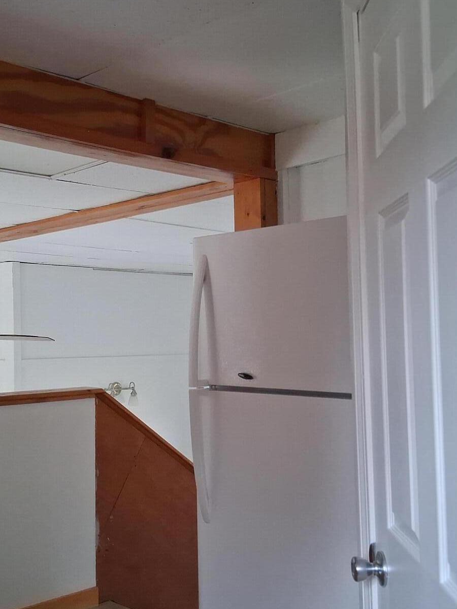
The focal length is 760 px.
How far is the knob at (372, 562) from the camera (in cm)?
146.9
